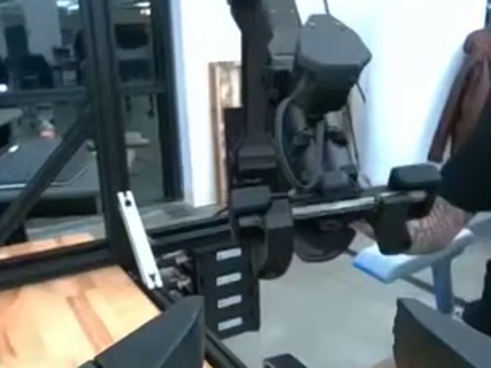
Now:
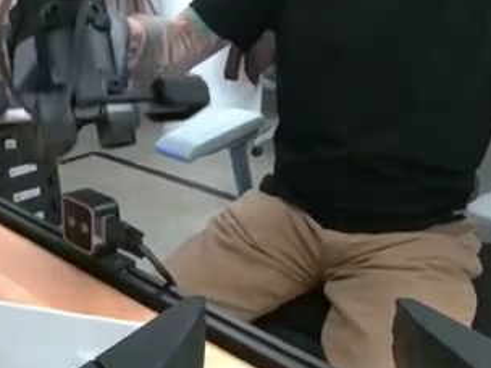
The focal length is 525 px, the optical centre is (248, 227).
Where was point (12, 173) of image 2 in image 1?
[218, 282]
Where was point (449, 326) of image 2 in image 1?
on the gripper
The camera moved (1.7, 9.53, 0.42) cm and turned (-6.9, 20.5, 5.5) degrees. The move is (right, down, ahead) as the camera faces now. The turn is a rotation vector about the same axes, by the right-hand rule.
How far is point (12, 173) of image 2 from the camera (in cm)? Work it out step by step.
In image 1: (218, 282)
Lens distortion: small
Corrected for the turn = (218, 282) rotated by (6.9, -20.5, -5.5) degrees = (21, 232)
Parallax in y = 232 - 173 = 59 px
Pixels from centre = 232 - 227 = 5 px
Depth = (focal length × move down - pixels from centre × move ahead) / parallax = (525 × 9.53 - 5 × 0.42) / 59 = (5003.25 - 2.1) / 59 = 5001.15 / 59 = 84.8 cm
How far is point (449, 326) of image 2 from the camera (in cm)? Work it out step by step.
In image 1: it moves with the camera, so can't triangulate
Depth ≈ 8.9 cm
